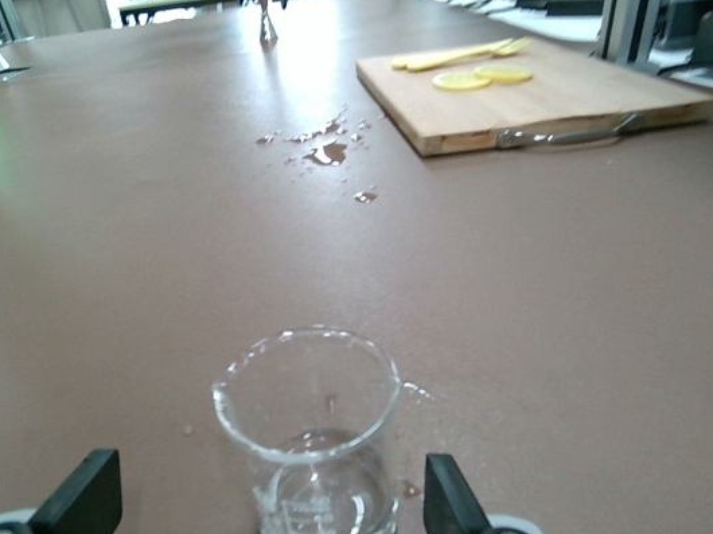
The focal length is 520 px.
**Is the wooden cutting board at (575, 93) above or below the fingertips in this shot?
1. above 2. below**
1

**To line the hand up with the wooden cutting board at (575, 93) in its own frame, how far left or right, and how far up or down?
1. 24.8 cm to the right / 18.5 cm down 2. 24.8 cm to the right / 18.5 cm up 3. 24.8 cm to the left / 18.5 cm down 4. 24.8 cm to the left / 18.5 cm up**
2

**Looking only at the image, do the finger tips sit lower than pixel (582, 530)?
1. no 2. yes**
1

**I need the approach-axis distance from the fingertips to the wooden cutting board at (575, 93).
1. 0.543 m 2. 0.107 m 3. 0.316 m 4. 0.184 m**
3

